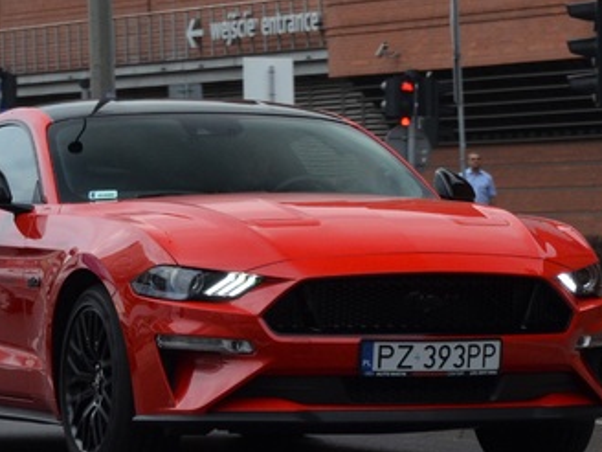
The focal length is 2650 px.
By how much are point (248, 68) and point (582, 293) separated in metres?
15.6

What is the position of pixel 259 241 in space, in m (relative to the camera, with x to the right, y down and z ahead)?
(-0.15, 0.06, 9.62)

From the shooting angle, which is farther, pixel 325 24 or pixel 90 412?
pixel 325 24

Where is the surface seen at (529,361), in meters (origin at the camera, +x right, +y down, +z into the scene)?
(0.84, 0.50, 9.80)

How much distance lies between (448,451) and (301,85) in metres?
38.7

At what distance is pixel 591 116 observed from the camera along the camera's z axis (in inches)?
1725

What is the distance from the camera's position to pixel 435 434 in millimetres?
12403

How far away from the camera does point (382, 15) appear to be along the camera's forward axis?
151 ft

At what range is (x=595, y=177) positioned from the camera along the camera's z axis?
4374 centimetres

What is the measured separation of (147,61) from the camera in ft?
175

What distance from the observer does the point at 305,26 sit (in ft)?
162

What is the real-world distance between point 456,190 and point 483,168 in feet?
115

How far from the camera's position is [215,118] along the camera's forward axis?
11267 millimetres

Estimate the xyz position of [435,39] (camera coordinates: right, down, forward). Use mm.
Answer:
(2278, -3146, 44830)

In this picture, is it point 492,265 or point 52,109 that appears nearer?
point 492,265

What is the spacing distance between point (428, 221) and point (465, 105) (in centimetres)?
3577

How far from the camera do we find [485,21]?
43.6 meters

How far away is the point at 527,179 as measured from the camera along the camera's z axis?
45.2 metres

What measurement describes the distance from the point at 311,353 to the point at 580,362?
1.12m

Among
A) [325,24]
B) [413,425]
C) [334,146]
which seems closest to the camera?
[413,425]

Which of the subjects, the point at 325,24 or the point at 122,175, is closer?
the point at 122,175

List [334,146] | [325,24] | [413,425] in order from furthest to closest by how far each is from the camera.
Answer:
1. [325,24]
2. [334,146]
3. [413,425]

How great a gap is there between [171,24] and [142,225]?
43264 millimetres
